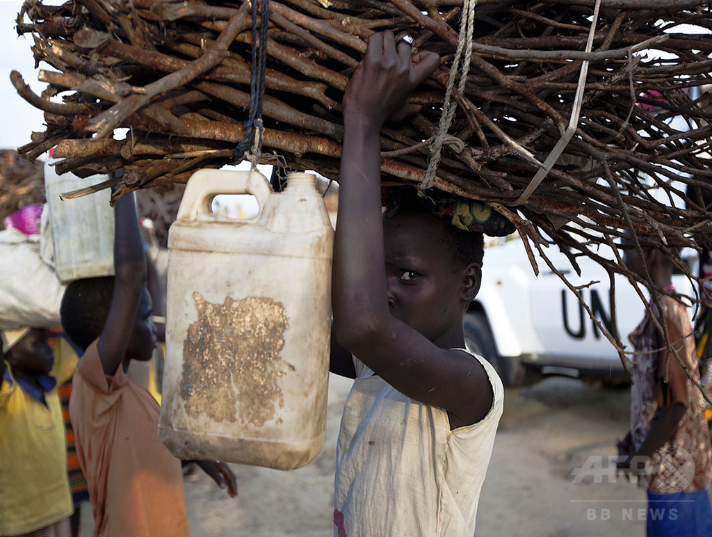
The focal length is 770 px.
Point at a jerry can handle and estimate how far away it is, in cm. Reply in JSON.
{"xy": [218, 186], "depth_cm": 89.5}
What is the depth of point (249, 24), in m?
0.844
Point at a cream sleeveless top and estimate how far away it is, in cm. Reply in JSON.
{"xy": [408, 464], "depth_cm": 110.8}
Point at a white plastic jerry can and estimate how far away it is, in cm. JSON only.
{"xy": [247, 323], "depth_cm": 86.2}
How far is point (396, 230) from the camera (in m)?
1.152
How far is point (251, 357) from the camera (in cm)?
86.3
